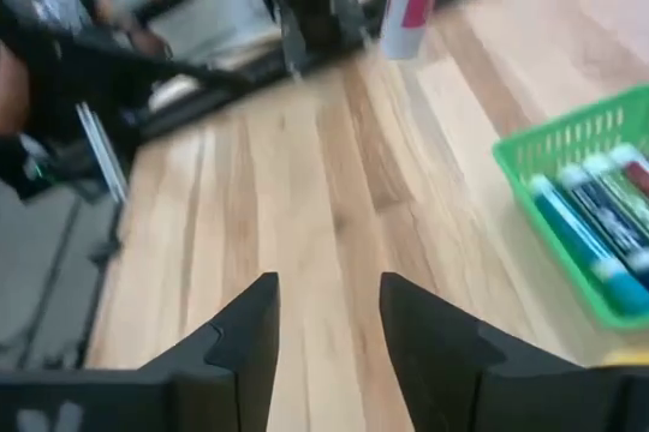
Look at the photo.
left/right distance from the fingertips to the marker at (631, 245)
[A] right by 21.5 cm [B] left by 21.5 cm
[A] right by 21.5 cm
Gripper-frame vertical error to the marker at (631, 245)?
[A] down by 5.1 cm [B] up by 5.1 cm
[A] down by 5.1 cm
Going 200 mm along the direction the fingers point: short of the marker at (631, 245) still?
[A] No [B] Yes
[A] No
